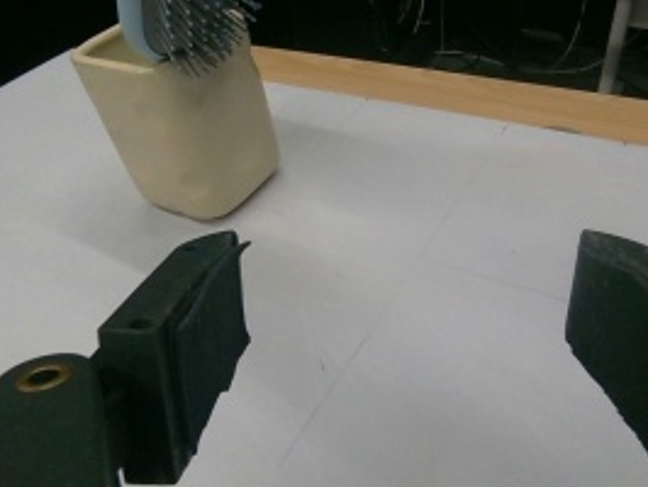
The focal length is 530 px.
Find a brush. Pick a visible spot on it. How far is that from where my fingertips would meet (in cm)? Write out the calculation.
Where the fingertips would meet: pixel (406, 283), depth ≈ 11.2 cm
Brush: pixel (188, 1), depth ≈ 23.3 cm
Ahead = object depth - fingertip depth = 23.3 - 11.2 = 12.1 cm
Right of the fingertips ≈ -8.7 cm
Down from the fingertips ≈ -11.8 cm
Total distance = √(ahead² + right² + down²) = √(12.1² + (-8.7)² + (-11.8)²) = 19.0 cm
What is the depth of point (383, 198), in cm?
33.9
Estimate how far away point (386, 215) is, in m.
0.33
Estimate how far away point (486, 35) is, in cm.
175.0
